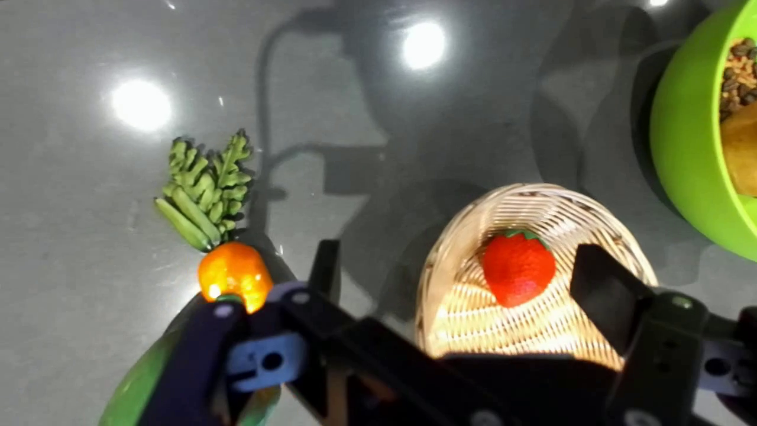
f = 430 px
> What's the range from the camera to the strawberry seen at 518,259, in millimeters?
266
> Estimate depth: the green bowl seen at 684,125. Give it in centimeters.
25.4
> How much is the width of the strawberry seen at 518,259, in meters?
0.042
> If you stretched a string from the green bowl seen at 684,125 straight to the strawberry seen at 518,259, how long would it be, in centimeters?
12.3
